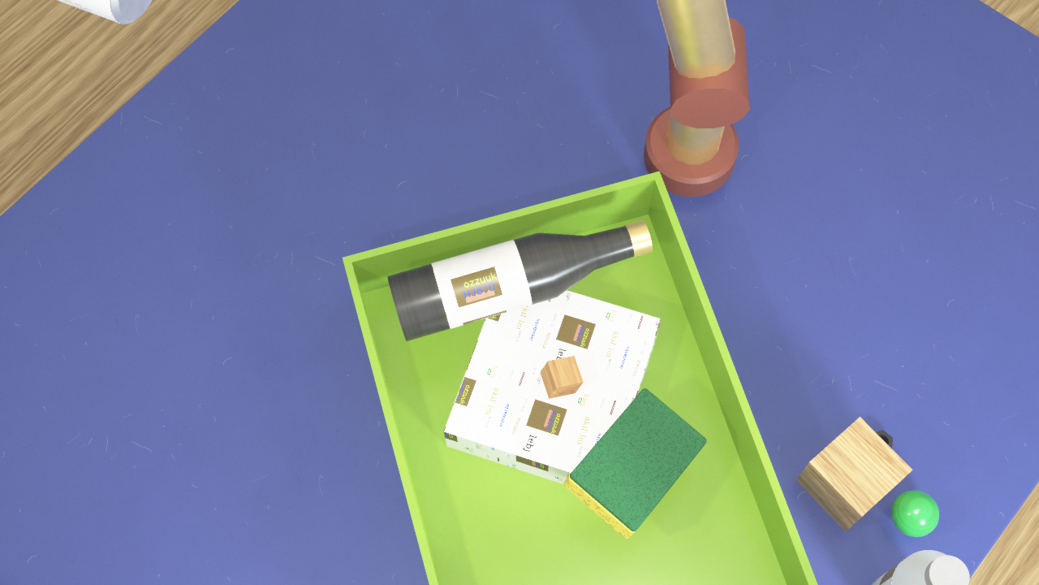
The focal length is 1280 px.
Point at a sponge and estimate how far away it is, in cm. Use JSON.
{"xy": [635, 463], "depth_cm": 106.1}
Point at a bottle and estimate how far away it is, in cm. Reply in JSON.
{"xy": [506, 276], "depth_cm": 110.0}
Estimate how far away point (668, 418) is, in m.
1.087
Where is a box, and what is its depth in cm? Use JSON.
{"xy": [515, 393], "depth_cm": 111.9}
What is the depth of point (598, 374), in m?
1.125
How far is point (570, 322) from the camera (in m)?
1.144
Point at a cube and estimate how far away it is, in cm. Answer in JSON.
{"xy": [853, 474], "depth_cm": 107.8}
